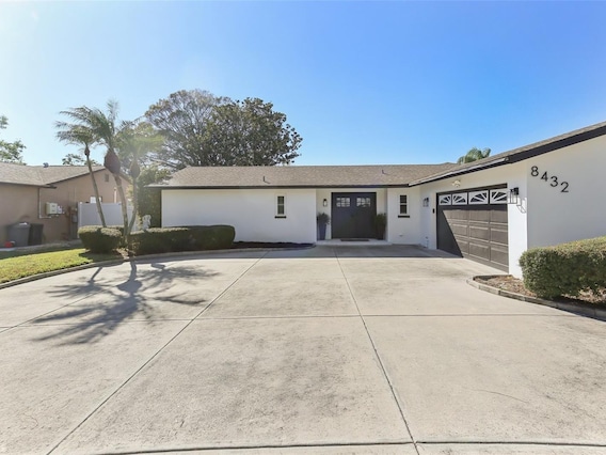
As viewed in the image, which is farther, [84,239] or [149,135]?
[149,135]

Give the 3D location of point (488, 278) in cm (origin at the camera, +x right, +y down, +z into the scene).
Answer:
(436, 119, 730)

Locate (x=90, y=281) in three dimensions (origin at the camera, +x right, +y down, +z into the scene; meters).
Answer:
(-5.31, 1.34, 7.89)

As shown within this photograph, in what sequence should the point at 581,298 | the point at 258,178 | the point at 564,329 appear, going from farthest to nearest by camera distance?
the point at 258,178 → the point at 581,298 → the point at 564,329

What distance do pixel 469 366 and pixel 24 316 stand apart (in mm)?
6678

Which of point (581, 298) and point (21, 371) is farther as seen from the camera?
point (581, 298)

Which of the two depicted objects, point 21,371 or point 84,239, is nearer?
point 21,371

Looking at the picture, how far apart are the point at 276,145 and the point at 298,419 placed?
32.9 meters

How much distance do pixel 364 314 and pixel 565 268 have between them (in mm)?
3443

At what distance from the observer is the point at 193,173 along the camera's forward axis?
56.9 ft

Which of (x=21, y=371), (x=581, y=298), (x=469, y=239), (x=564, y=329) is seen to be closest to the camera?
(x=21, y=371)

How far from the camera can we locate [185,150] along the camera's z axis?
33.3 meters

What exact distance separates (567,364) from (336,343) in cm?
247

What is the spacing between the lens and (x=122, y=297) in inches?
249

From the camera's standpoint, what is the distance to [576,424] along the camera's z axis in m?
2.37

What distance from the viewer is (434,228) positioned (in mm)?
13125

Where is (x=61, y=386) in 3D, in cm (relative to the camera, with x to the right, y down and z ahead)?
(-235, 154, 308)

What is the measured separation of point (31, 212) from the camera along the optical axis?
15.5 metres

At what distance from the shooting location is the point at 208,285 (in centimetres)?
720

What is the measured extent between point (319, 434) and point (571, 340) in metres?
3.66

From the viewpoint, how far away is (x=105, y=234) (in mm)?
11534

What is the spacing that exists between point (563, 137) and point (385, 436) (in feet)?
25.5

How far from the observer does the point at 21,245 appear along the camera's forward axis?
47.1 ft
